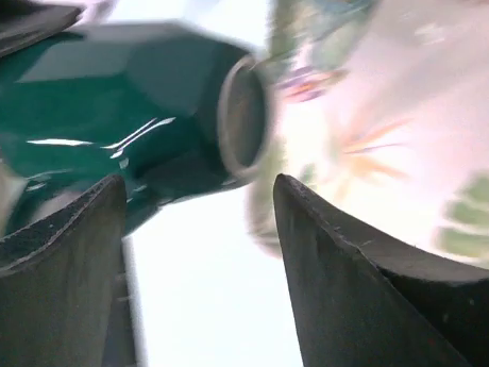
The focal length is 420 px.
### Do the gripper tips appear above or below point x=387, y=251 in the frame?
above

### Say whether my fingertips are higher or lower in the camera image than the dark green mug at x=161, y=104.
lower

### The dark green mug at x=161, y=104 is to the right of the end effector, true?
no

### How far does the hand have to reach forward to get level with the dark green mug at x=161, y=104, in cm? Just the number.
1.8

